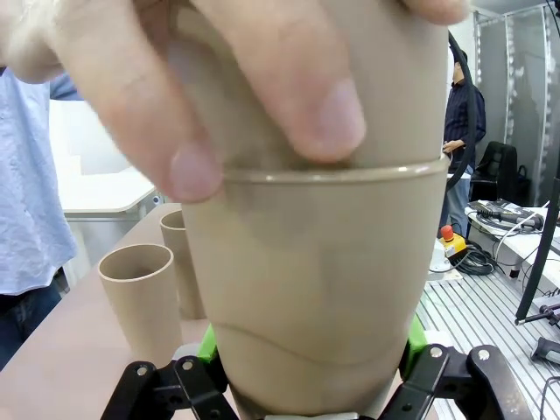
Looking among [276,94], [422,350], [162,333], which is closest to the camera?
[276,94]

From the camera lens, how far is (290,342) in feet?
0.254

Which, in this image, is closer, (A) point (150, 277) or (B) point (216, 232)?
(B) point (216, 232)

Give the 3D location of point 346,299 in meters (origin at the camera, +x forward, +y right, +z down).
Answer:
(0.071, 0.015, 0.019)

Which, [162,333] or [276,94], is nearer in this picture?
[276,94]

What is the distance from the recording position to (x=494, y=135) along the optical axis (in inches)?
124.03

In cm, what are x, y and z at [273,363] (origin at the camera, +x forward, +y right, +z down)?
(8.2, -0.2, 4.1)

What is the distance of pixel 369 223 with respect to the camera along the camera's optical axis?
0.064 m

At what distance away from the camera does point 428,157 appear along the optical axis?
67 mm

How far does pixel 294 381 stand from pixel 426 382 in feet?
0.130

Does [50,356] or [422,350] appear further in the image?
[50,356]

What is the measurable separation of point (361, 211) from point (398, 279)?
0.022 m

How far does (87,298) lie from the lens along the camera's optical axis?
49.8cm

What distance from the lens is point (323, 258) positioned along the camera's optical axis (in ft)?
0.217

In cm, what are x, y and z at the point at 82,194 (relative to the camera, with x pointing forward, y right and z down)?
(117.4, -85.1, -9.4)

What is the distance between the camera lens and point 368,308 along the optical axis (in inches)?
2.88

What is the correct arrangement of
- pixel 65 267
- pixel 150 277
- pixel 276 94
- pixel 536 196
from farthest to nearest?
1. pixel 536 196
2. pixel 65 267
3. pixel 150 277
4. pixel 276 94

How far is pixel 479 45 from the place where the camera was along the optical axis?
319.7 cm

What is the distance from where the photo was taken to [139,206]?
1.181 meters

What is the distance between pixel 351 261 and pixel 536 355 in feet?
2.365

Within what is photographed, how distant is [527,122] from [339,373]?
12.236ft

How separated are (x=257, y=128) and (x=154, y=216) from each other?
3.061 feet

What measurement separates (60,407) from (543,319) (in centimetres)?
98.6
